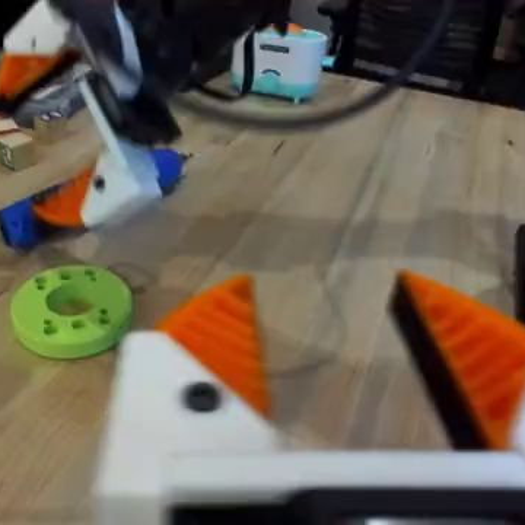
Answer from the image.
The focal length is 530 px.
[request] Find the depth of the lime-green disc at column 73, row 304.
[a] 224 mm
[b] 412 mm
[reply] b
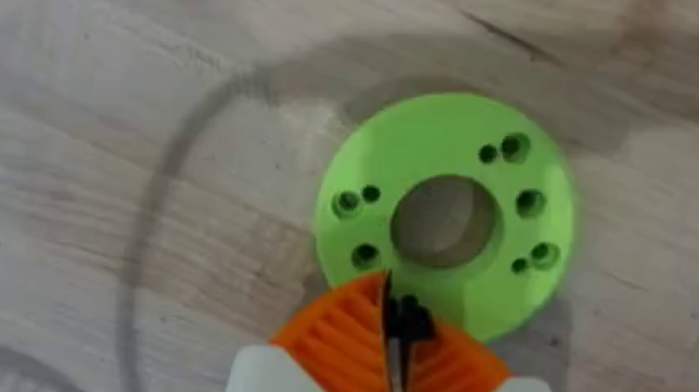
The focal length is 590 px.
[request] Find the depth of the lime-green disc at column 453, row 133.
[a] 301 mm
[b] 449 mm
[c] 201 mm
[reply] c
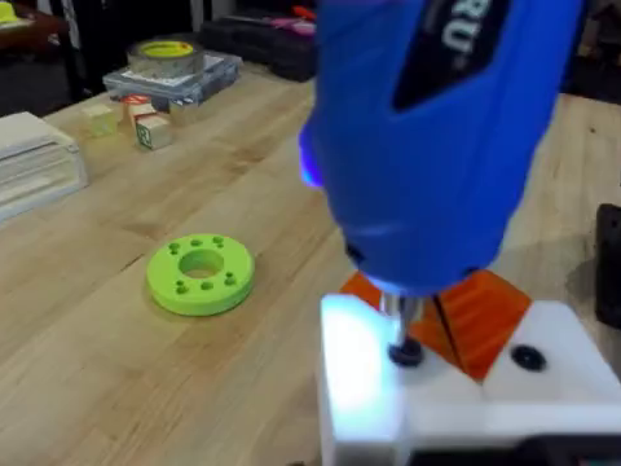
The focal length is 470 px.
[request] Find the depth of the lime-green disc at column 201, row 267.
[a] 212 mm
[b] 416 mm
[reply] b
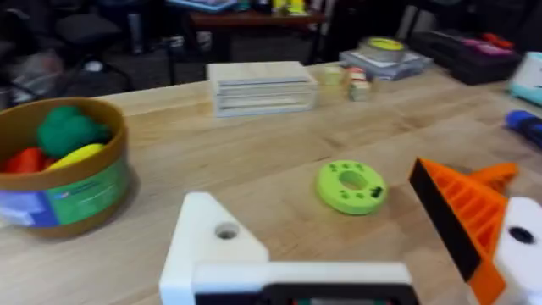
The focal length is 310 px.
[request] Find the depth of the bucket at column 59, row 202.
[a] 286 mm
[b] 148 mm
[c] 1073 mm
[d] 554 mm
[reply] a
